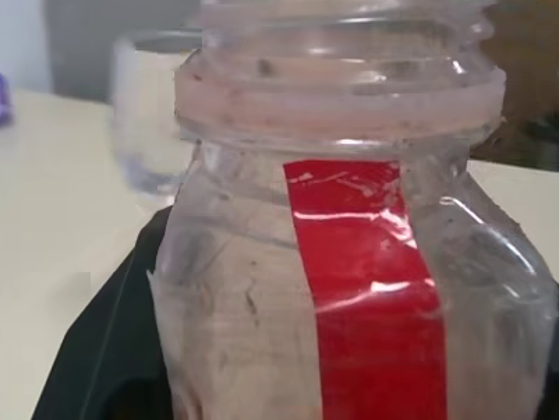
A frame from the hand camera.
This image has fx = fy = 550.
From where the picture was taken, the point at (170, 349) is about 65 mm away.
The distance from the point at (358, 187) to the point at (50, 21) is 874 mm.
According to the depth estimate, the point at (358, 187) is 64 mm from the camera.
